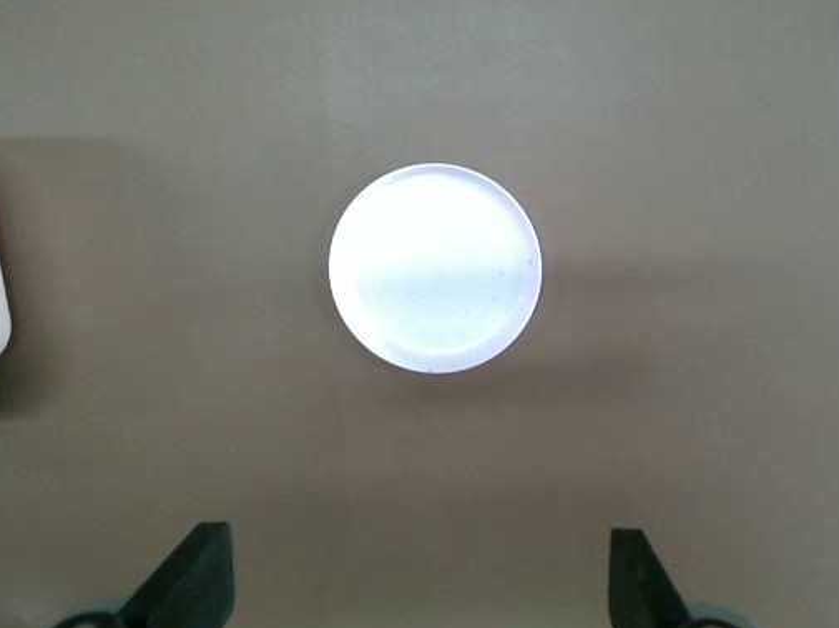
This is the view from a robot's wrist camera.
Q: In this image, how far are the gripper's fingertips from the pale pink plate at pixel (x=436, y=266)?
A: Estimated at 42.2 cm.
